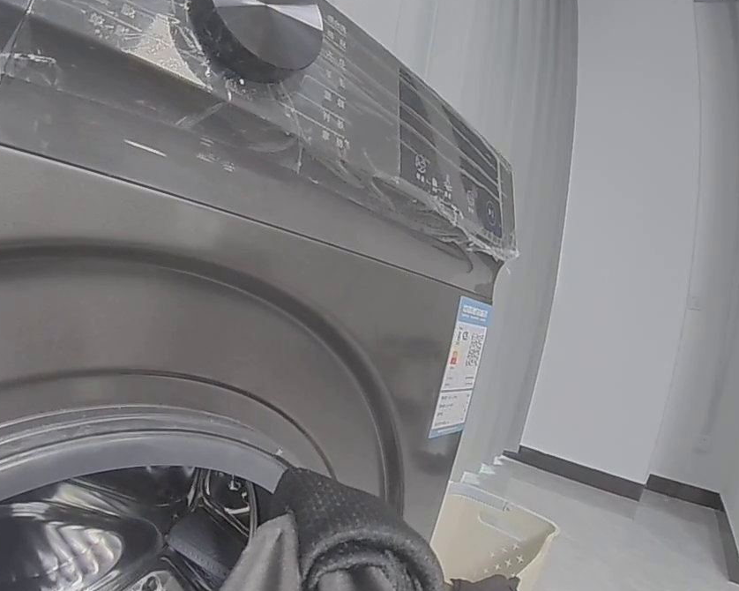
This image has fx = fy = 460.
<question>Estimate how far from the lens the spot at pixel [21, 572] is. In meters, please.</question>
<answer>0.374 meters</answer>
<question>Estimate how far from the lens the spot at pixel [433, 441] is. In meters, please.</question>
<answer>0.352 meters</answer>
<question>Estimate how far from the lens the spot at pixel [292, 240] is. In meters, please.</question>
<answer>0.202 meters</answer>
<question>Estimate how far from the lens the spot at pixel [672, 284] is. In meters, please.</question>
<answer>2.160 meters</answer>
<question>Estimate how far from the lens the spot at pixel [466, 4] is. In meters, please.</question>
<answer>1.387 meters</answer>
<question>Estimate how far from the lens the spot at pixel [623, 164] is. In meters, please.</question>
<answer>2.300 meters</answer>
